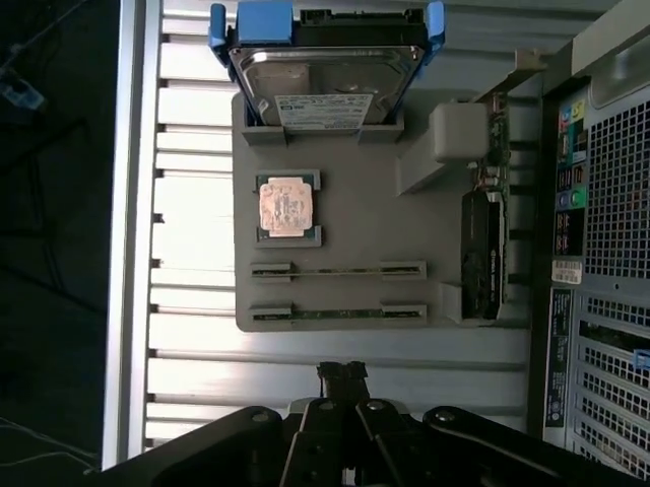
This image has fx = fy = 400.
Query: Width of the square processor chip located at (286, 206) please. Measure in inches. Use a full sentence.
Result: For the square processor chip located at (286, 206), the width is 1.7 in.
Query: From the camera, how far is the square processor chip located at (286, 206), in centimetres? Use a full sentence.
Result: The camera is separated from the square processor chip located at (286, 206) by 33.0 cm.
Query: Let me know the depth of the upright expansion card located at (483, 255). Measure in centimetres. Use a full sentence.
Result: In this image, the depth of the upright expansion card located at (483, 255) is roughly 27.9 cm.
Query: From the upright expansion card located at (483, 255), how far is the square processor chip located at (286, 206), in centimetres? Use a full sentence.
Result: The straight-line distance between the upright expansion card located at (483, 255) and the square processor chip located at (286, 206) is 15.6 cm.
